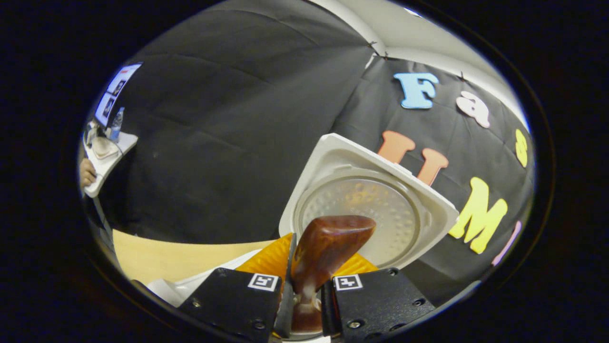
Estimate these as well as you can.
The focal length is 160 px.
[request] I need the actual distance from the spot at 332,94 to the spot at 260,199, not the on-screen one. Don't use digits.
[reply] Seventy-four centimetres.
[request] Where along the depth axis is the spot at 235,273, counting from the camera? Don't use digits.
[reply] Six centimetres.
[request] What's the z-distance of the spot at 246,188 from the camera? Don't use digits.
[reply] Seventy-six centimetres.
[request] Could you check if the spot at 260,199 is closer to the camera than 170 centimetres?
[reply] Yes.
